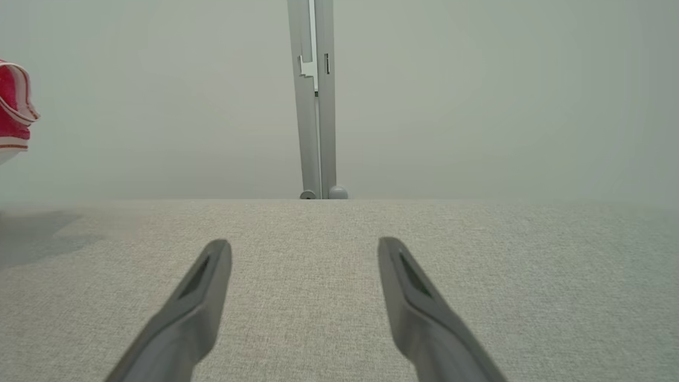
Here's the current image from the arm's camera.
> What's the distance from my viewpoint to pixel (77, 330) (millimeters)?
233 millimeters
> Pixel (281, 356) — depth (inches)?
8.7 inches
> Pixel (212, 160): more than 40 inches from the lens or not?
no
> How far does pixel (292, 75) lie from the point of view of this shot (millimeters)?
658 millimeters
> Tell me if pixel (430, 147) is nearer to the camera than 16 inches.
no
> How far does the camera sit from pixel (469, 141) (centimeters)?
69.4 centimeters
